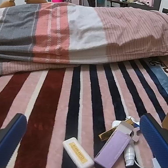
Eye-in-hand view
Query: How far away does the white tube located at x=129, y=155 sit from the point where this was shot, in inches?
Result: The z-distance from the camera to the white tube located at x=129, y=155 is 9.9 inches.
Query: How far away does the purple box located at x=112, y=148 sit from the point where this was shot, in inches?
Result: The z-distance from the camera to the purple box located at x=112, y=148 is 9.9 inches.
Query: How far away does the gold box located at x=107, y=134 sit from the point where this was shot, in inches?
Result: The z-distance from the camera to the gold box located at x=107, y=134 is 12.0 inches.
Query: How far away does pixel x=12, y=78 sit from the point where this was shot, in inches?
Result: The z-distance from the camera to pixel x=12, y=78 is 19.6 inches.
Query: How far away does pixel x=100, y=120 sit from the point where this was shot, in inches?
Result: The z-distance from the camera to pixel x=100, y=120 is 14.1 inches.
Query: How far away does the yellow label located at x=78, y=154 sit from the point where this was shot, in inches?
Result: The z-distance from the camera to the yellow label located at x=78, y=154 is 10.3 inches.
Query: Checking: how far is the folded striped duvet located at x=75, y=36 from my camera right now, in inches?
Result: The camera is separated from the folded striped duvet located at x=75, y=36 by 21.9 inches.
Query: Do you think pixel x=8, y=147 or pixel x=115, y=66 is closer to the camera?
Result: Of pixel x=115, y=66 and pixel x=8, y=147, the one nearer the lens is pixel x=8, y=147.
